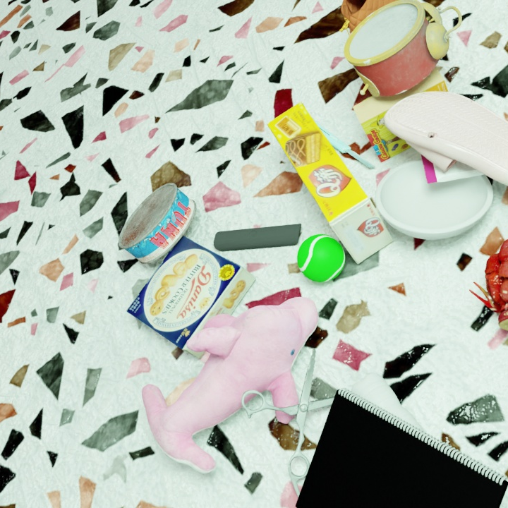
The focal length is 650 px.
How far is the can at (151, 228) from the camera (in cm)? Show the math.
Edges: (185, 193), (131, 254)
True size ≈ 12.8 cm
Apparent size = √((185 − 131)² + (254 − 193)²) = 81 px
Distance from the camera = focal length × true size ÷ apparent size = 650 × 12.8 ÷ 81 = 102.7 cm
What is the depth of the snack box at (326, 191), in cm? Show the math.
Edges: (284, 111), (376, 252)
True size ≈ 23.6 cm
Apparent size = √((376 − 284)² + (252 − 111)²) = 168 px
Distance from the camera = focal length × true size ÷ apparent size = 650 × 23.6 ÷ 168 = 91.3 cm
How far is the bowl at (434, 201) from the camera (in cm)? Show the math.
Edges: (377, 186), (486, 213)
True size ≈ 14.7 cm
Apparent size = √((486 − 377)² + (213 − 186)²) = 112 px
Distance from the camera = focal length × true size ÷ apparent size = 650 × 14.7 ÷ 112 = 85.3 cm
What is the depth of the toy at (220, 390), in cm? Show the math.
Edges: (154, 439), (317, 310)
True size ≈ 26.0 cm
Apparent size = √((317 − 154)² + (439 − 310)²) = 208 px
Distance from the camera = focal length × true size ÷ apparent size = 650 × 26.0 ÷ 208 = 81.2 cm
